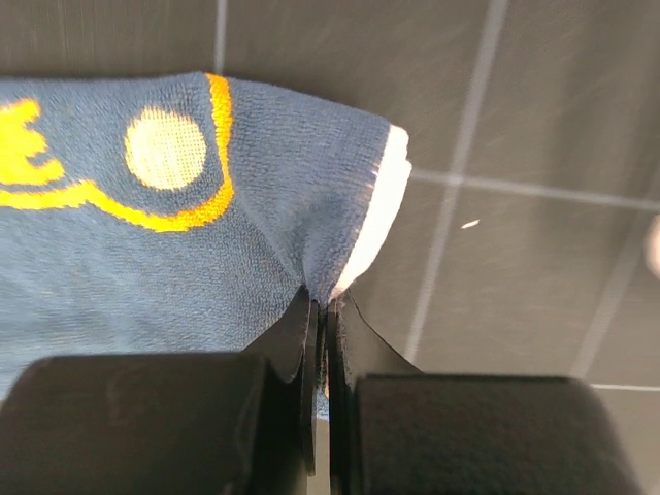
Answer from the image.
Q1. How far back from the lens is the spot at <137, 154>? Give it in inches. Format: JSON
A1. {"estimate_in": 5.6}

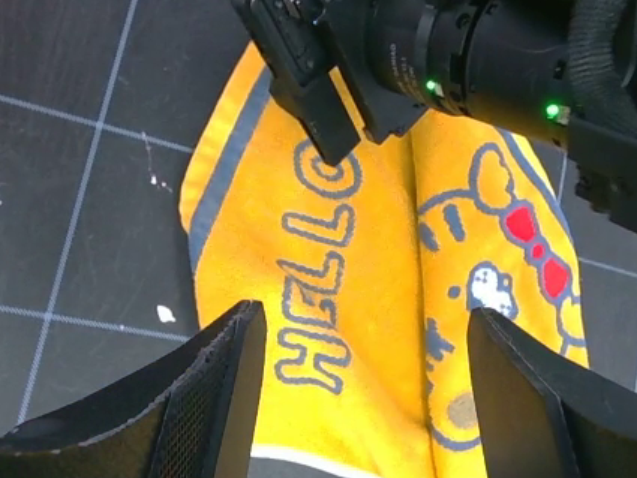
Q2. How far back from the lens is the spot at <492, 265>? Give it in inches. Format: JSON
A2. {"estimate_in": 14.8}

